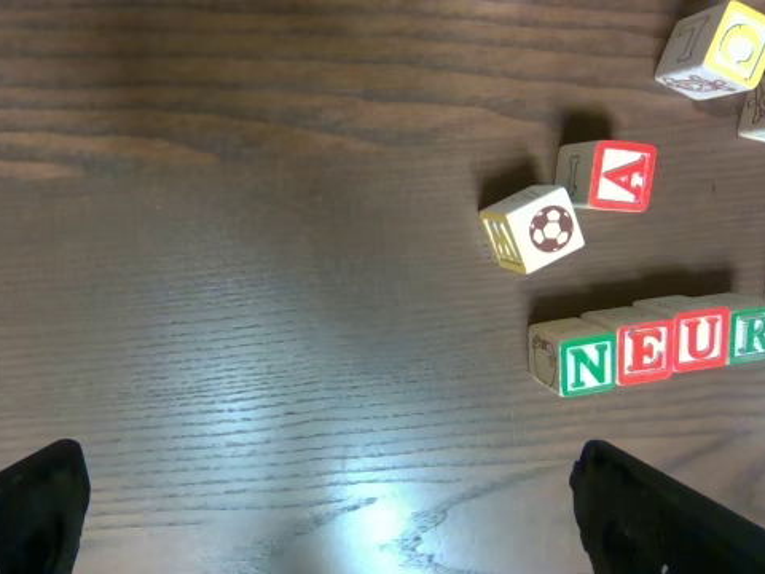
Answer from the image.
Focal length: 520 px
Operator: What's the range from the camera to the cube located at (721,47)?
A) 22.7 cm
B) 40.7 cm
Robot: A)
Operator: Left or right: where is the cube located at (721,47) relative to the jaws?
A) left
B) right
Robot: B)
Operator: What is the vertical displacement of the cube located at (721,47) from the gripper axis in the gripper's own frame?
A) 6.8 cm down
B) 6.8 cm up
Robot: B)
